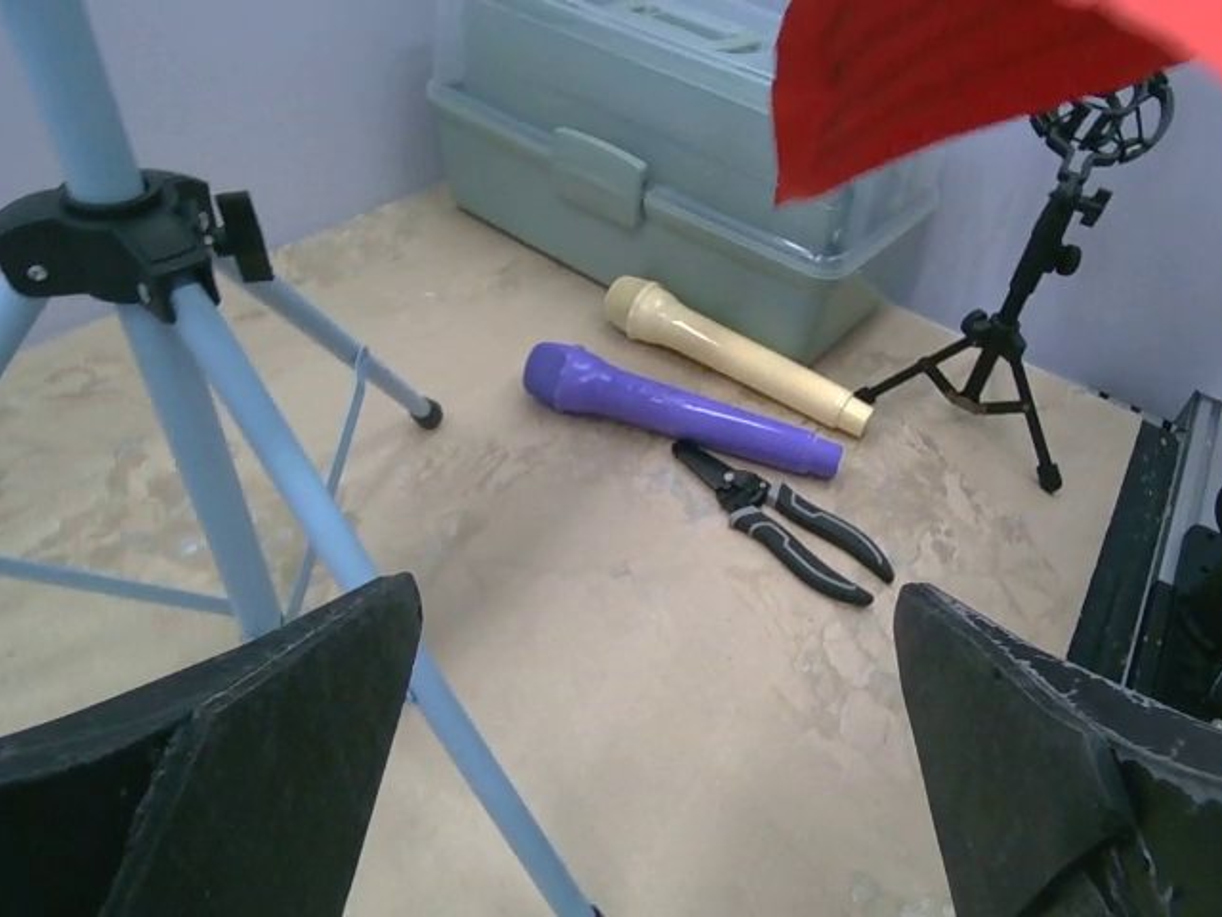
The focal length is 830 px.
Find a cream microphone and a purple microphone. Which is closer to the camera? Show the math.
Cream microphone: pixel (736, 354), depth ≈ 64.4 cm
Purple microphone: pixel (678, 407), depth ≈ 58.5 cm
Compare the depths: 58.5 < 64.4
Closer to the camera: purple microphone
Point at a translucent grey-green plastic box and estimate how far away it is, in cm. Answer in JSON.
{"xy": [697, 163], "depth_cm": 61.1}
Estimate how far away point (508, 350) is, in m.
0.655
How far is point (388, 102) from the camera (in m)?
0.742
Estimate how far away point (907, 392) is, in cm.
69.4
